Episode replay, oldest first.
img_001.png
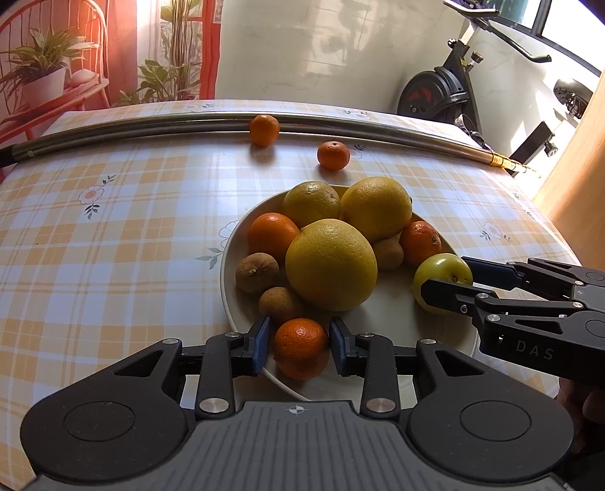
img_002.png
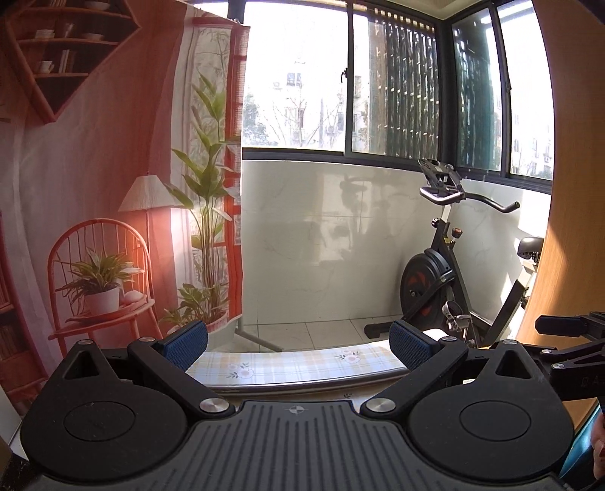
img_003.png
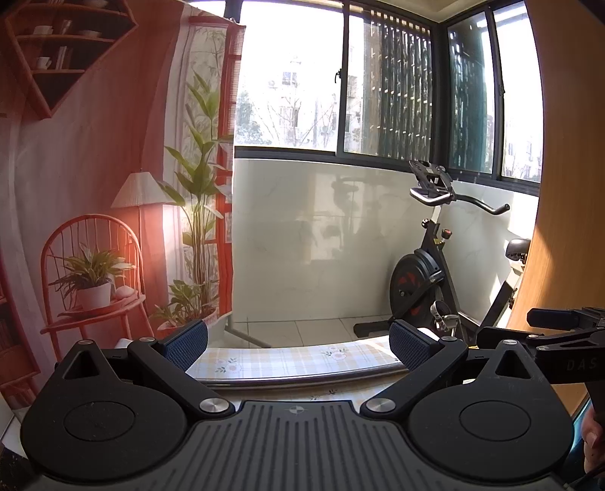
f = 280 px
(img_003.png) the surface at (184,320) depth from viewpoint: 47.1 inches
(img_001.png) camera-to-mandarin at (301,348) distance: 5.1 inches
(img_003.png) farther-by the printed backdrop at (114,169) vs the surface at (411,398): 28.6 inches
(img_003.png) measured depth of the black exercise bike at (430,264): 52.6 inches
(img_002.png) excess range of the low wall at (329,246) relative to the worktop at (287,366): 40.1 inches
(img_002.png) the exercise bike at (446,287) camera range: 49.7 inches
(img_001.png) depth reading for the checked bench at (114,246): 8.0 inches
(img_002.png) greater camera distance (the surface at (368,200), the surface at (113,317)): the surface at (368,200)
